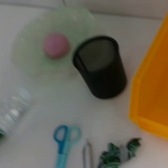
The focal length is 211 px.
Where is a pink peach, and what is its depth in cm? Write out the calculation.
Position in the image: (56, 45)
Edges: (43, 48), (69, 42)
Size in pixels = sqrt((69 - 43)^2 + (48 - 42)^2) = 27 px
Physical size: about 6.3 cm
Distance from the camera = focal length * physical size / size in pixels = 211 * 6.3 / 27 = 49.2 cm
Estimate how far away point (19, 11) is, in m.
0.679
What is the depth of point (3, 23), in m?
0.669
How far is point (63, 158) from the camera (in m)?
0.371
